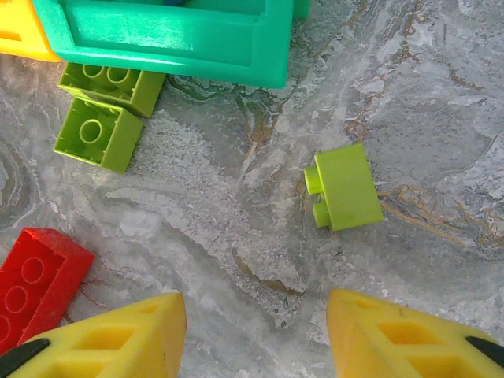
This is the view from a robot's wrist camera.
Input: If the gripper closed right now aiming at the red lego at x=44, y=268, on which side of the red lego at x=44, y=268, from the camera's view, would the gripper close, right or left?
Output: right
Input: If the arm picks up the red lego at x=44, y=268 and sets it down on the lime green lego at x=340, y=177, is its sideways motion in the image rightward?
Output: yes
